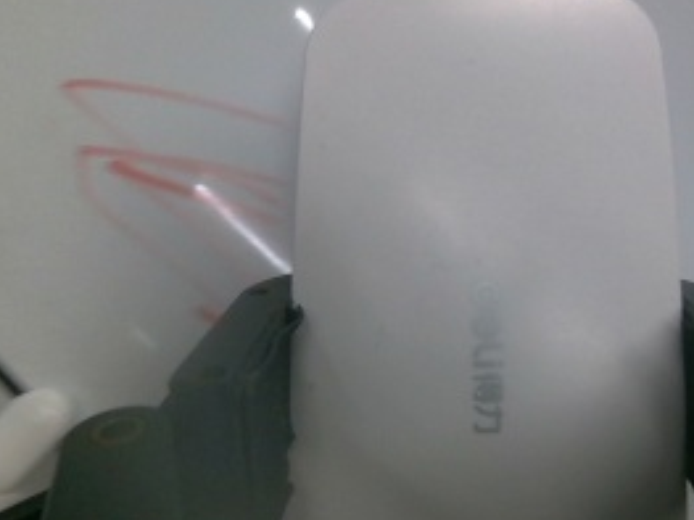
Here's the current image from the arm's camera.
Prompt: quick q: point (626, 413) under 5 centimeters from the cam?
Response: no

Prompt: I need to know which is nearer the camera, the eraser @ (486, 291) or point (27, 167). If it isn't there, say "absent".
Response: the eraser @ (486, 291)

Prompt: What distance is point (222, 40) from the camera at?
Response: 13.5 centimeters

